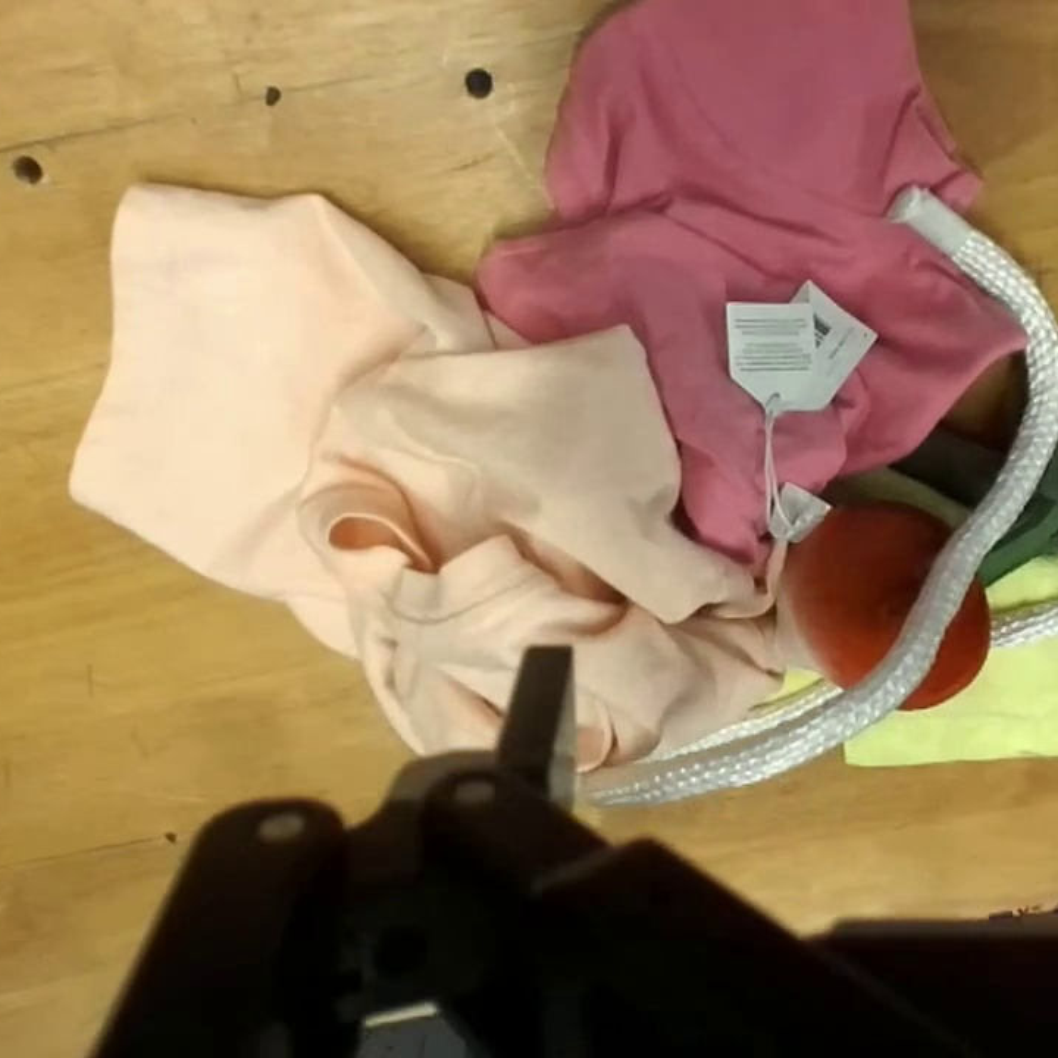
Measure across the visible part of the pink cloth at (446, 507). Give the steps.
Actual size: about 27.0 cm
Edge pixels: (111, 364), (774, 648)
Size in the image = sqrt((774 - 111)^2 + (648 - 364)^2) = 721 px
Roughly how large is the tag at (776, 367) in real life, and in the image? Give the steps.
Actual size: about 3.5 cm
Edge pixels: (774, 304), (778, 405)
Size in the image = sqrt((778 - 774)^2 + (405 - 304)^2) = 101 px
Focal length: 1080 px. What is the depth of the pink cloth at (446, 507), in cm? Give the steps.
Depth = focal length * actual size / size in the image = 1080 * 27.0 / 721 = 40.4 cm
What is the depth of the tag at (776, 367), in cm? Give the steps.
Depth = focal length * actual size / size in the image = 1080 * 3.5 / 101 = 37.4 cm
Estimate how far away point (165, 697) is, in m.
0.480
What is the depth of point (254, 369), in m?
0.400
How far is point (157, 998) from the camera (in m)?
0.085
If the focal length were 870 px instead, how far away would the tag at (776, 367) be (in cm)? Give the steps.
Depth = focal length * actual size / size in the image = 870 * 3.5 / 101 = 30.1 cm
